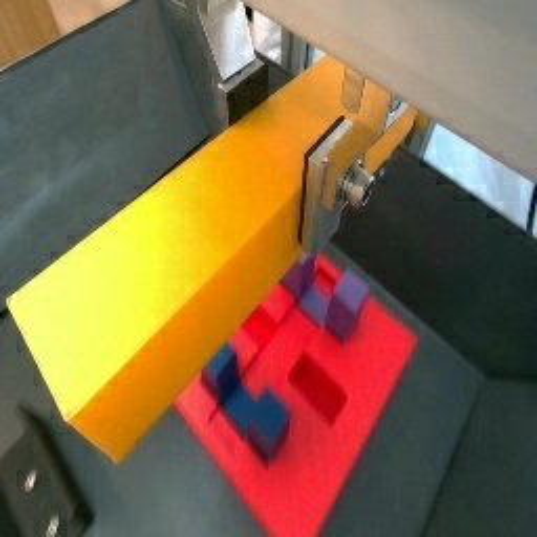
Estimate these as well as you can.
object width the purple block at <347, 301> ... 33 millimeters
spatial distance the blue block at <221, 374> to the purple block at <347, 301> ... 143 millimeters
